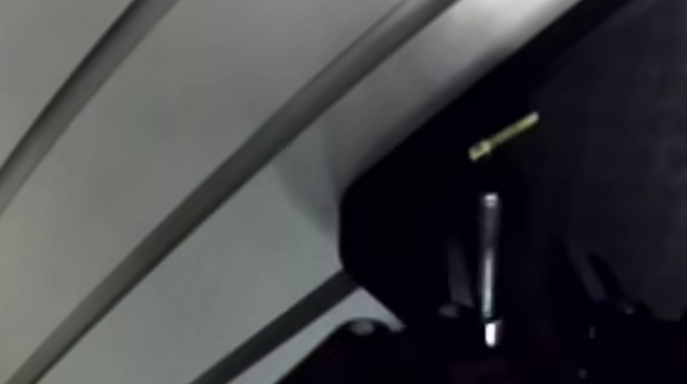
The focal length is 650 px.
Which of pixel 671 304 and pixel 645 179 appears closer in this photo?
pixel 645 179

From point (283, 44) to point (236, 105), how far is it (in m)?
0.022

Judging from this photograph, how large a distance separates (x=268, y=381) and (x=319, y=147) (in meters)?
0.094

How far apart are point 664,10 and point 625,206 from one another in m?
0.061

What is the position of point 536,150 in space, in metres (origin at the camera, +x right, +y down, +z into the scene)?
(0.054, -0.012, 0.176)

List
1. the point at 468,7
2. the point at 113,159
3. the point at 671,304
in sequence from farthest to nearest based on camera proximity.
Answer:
the point at 671,304, the point at 113,159, the point at 468,7

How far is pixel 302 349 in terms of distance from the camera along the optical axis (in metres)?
0.218

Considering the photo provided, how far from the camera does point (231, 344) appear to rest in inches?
8.51

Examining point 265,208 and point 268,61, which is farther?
point 265,208

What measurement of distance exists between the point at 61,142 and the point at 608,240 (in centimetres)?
17.0

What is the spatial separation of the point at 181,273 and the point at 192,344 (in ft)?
0.098

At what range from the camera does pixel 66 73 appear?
169 millimetres

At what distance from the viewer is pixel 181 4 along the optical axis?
0.161 meters

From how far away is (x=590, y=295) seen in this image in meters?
0.140

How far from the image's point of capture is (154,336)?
0.706 ft

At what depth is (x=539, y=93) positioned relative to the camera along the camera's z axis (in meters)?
0.167

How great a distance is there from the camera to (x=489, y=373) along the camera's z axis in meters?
0.106

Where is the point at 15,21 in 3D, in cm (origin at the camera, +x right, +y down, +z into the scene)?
(-9.3, -4.8, 16.1)

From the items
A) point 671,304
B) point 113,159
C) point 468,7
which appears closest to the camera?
point 468,7

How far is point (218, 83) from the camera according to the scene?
17.1cm

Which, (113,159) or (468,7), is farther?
(113,159)

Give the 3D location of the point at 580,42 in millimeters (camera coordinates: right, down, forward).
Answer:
(61, -39, 156)

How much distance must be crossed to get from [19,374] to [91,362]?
4.1 centimetres
